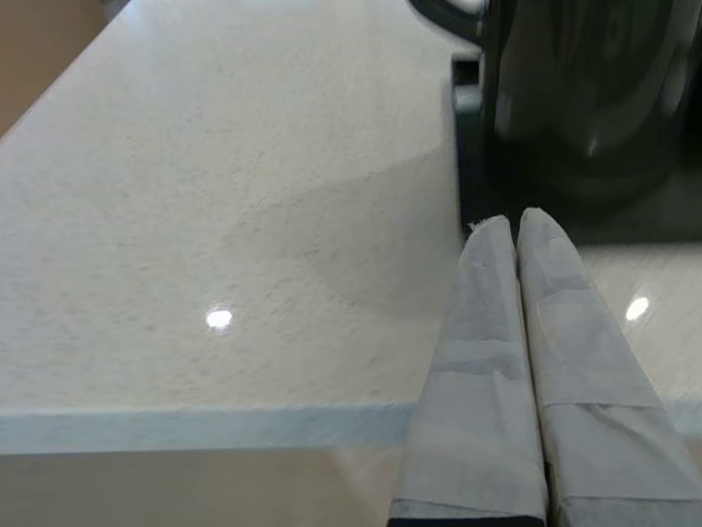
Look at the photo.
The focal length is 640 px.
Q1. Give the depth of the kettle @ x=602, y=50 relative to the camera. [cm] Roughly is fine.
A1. Roughly 33 centimetres

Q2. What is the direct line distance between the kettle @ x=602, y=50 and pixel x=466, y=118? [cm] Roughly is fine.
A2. Roughly 16 centimetres

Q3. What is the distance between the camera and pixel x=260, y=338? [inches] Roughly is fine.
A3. Roughly 15 inches

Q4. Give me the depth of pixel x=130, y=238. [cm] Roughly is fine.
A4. Roughly 45 centimetres

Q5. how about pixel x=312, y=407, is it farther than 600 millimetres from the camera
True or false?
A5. False

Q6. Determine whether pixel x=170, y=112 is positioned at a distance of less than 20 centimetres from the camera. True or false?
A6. False

